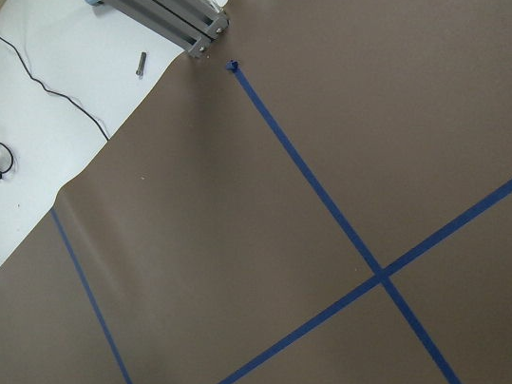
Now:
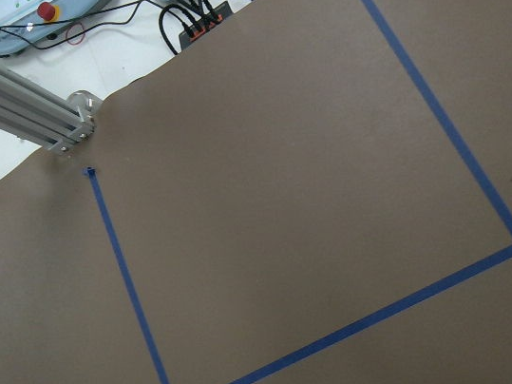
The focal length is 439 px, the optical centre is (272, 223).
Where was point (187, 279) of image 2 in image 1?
[364, 140]
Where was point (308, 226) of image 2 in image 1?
[499, 45]
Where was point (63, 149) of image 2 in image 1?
[201, 50]
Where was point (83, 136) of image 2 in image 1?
[219, 31]
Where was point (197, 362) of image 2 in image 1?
[393, 219]
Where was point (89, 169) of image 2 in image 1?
[232, 62]
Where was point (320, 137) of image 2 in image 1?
out of view
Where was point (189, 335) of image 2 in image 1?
[379, 194]
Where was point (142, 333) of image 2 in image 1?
[326, 205]
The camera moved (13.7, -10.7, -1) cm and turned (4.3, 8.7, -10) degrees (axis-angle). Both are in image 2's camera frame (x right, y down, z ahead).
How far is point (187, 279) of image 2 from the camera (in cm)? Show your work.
Same point in image 1: (364, 140)
Lens distortion: small
Corrected for the turn = (364, 140) rotated by (-4.3, -8.7, 10) degrees = (305, 186)
Shift in x = 305 - 187 = 118 px
Pixels from centre = 305 - 272 = 33 px
Depth = (focal length * move right - pixels from centre * move ahead) / shift = (439 * 13.7 - 33 * (-1)) / 118 = (6014.3 - (-33)) / 118 = 6047.3 / 118 = 51.2 cm
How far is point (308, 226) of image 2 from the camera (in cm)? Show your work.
Same point in image 1: (499, 45)
Lens distortion: small
Corrected for the turn = (499, 45) rotated by (-4.3, -8.7, 10) degrees = (438, 125)
Shift in x = 438 - 308 = 130 px
Pixels from centre = 438 - 272 = 166 px
Depth = (focal length * move right - pixels from centre * move ahead) / shift = (439 * 13.7 - 166 * (-1)) / 130 = (6014.3 - (-166)) / 130 = 6180.3 / 130 = 47.5 cm
